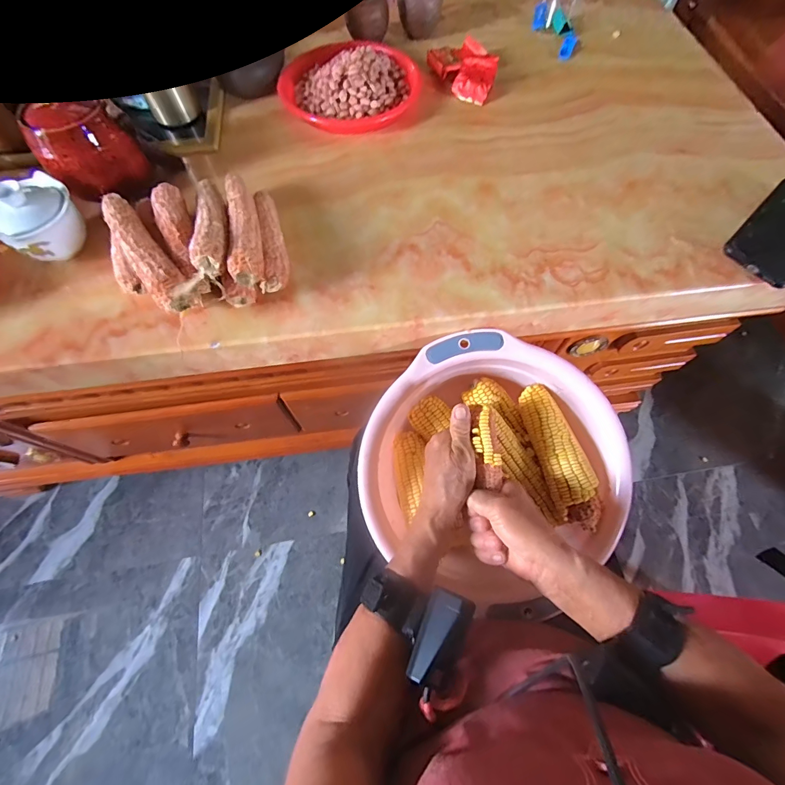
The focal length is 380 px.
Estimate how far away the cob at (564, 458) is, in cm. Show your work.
Edge pixels: (532, 384), (592, 532)
Actual size ≈ 18.0 cm
Size in pixels = √((592 - 532)² + (532 - 384)²) = 160 px
Distance from the camera = focal length × actual size / size in pixels = 380 × 18.0 / 160 = 42.8 cm
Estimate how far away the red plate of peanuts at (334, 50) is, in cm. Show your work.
Edge pixels: (276, 87), (421, 87)
Actual size ≈ 20.9 cm
Size in pixels = 421 - 276 = 145 px
Distance from the camera = focal length × actual size / size in pixels = 380 × 20.9 / 145 = 54.8 cm
